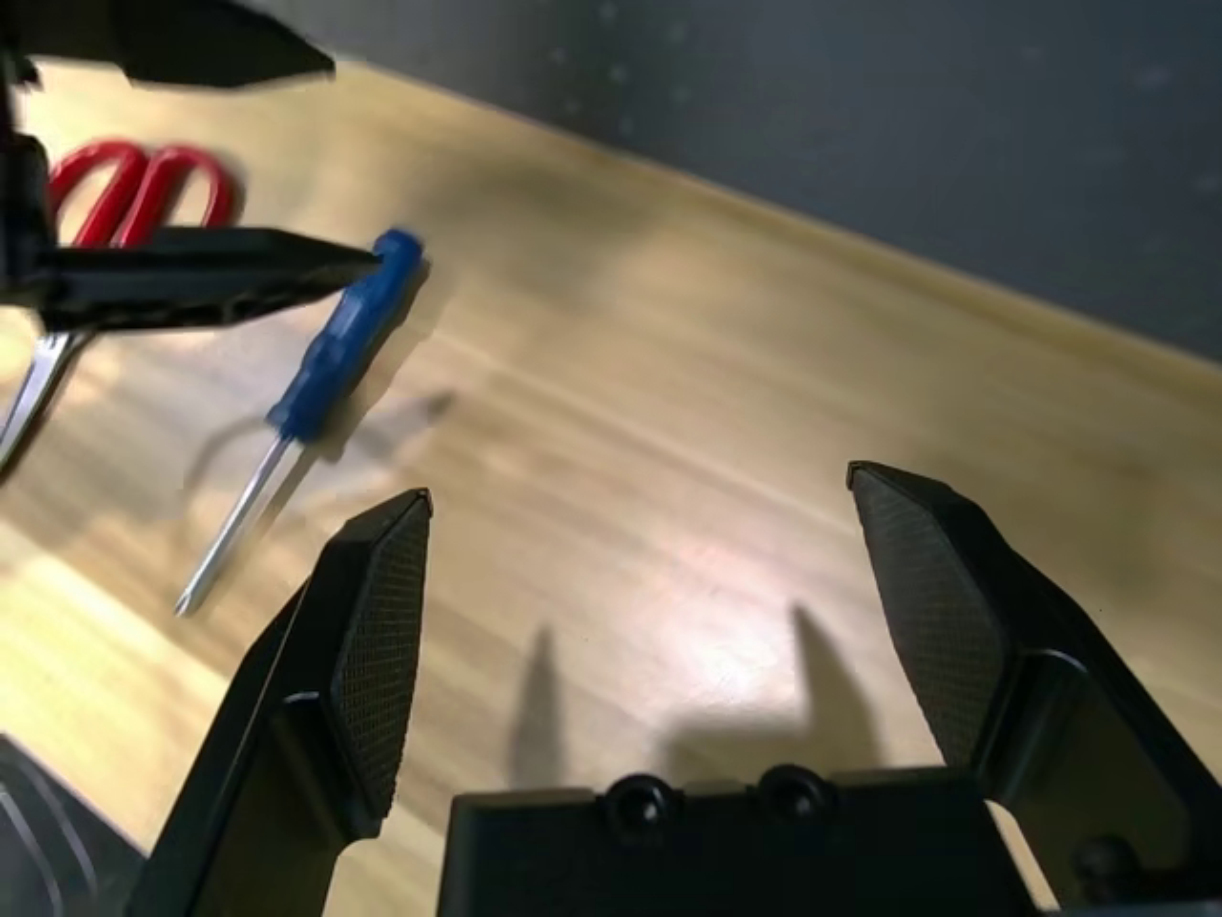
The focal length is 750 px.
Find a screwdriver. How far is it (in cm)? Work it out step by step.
Position in the image: (337, 354)
Endpoints: (177, 615), (409, 235)
Apparent span = √((409 - 177)² + (615 - 235)²) = 445 px
Physical span ≈ 15.9 cm
Distance = focal length · physical span / apparent span = 750 · 15.9 / 445 = 26.8 cm
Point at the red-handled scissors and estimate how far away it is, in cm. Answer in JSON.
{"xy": [138, 199], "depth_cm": 31.2}
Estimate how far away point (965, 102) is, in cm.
20.9
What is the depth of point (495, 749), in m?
0.231
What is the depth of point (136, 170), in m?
0.318
